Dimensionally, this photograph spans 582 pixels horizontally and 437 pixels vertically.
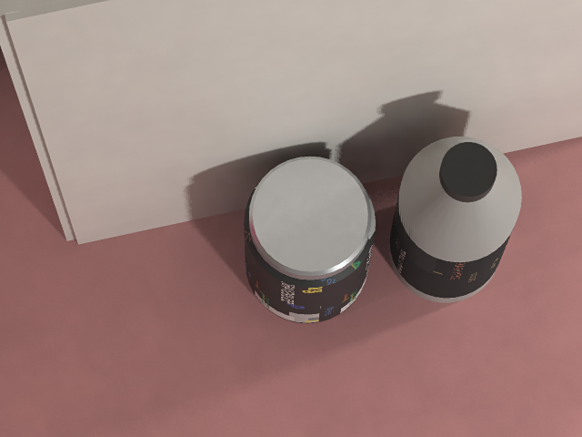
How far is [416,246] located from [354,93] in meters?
0.120

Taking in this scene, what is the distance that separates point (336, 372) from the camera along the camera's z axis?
5.147ft

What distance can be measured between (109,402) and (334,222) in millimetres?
203

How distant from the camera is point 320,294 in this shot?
58.51 inches

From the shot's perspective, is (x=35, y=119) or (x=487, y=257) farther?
(x=487, y=257)

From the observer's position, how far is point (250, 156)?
1469 mm

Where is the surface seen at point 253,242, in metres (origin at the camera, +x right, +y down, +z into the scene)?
(-0.021, 0.013, 1.467)

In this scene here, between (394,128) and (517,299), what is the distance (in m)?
0.160

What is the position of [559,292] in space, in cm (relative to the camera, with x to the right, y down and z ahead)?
(16.2, 4.5, 158.1)

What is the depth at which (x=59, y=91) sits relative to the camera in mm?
1265

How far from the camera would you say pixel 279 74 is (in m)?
1.321

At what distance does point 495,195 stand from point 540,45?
92 mm

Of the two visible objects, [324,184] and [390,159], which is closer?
[324,184]

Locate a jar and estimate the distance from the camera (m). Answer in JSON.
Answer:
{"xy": [308, 239], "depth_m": 1.450}

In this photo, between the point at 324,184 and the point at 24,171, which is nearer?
the point at 324,184

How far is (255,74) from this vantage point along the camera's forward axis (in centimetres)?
131.1

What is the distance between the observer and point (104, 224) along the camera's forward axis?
5.083 ft

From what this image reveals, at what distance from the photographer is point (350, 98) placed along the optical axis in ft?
4.583
